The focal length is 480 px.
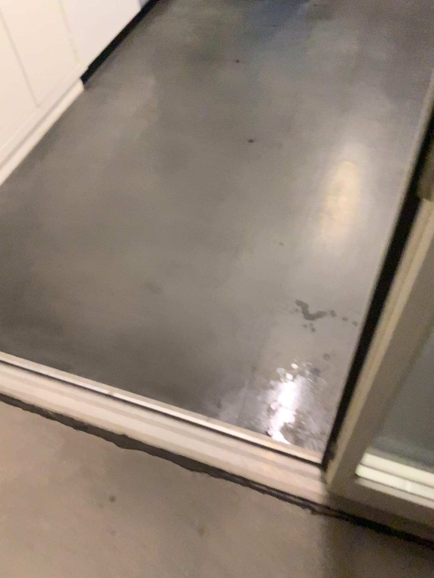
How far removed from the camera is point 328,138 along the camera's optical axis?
75.7 inches

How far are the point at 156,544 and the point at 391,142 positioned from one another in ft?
5.27

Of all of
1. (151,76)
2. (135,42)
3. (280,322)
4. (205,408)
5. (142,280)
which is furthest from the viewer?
(135,42)

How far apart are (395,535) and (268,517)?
27cm

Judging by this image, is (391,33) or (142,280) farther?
(391,33)

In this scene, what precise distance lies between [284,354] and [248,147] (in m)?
0.94

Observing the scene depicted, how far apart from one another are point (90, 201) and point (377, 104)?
1.25 metres

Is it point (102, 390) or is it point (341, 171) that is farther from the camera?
point (341, 171)

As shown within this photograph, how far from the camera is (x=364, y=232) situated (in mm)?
1609

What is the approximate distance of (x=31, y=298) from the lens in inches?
60.8

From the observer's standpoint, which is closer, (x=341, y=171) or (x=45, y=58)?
(x=341, y=171)

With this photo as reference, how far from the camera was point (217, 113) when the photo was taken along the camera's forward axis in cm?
209

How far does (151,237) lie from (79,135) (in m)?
0.72

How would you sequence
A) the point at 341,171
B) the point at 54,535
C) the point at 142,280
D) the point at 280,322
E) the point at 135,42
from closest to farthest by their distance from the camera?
the point at 54,535, the point at 280,322, the point at 142,280, the point at 341,171, the point at 135,42

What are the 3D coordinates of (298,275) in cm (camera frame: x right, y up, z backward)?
(26, 2, -152)

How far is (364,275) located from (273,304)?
1.00ft

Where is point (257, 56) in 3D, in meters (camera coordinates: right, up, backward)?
(0.20, 1.10, -2.35)

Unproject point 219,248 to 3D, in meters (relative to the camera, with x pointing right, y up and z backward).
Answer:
(0.01, 0.12, -1.61)

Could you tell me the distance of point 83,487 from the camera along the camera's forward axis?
1145 mm

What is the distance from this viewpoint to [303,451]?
45.6 inches

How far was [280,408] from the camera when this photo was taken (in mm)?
1264

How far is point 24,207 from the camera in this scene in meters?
1.81

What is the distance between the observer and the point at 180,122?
207cm
